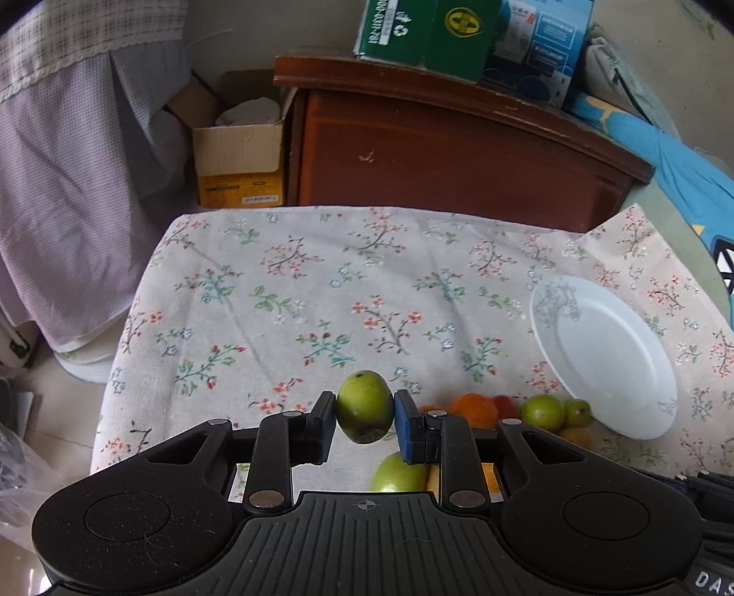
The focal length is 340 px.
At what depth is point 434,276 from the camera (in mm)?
317

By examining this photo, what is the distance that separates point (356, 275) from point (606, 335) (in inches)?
10.64

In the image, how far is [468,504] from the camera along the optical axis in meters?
0.060

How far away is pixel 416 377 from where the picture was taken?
237 mm

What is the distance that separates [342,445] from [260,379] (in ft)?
0.226

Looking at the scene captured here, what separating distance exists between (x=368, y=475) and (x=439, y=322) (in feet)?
0.451

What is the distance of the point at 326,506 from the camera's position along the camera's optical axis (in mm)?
60

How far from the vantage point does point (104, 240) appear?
35.0 centimetres

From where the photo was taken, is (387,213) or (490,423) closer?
(490,423)

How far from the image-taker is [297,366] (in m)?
0.227

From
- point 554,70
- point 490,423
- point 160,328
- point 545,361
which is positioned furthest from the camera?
point 554,70

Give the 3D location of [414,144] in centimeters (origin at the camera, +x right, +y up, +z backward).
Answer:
(4.6, 17.2, -31.0)

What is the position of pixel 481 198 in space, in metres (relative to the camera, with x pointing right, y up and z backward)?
(0.133, 0.138, -0.370)

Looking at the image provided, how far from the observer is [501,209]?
384mm

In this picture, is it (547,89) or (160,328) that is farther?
(547,89)

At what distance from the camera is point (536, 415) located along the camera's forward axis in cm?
20.5

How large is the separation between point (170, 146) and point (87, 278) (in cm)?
22.0

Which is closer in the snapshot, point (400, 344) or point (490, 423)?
point (490, 423)

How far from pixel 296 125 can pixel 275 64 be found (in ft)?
0.231

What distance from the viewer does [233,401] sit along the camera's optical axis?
0.200 m

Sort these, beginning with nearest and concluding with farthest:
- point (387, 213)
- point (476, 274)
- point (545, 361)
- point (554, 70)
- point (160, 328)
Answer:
point (160, 328) → point (545, 361) → point (476, 274) → point (387, 213) → point (554, 70)

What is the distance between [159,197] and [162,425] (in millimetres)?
362

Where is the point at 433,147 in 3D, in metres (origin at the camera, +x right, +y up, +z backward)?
(0.067, 0.172, -0.314)
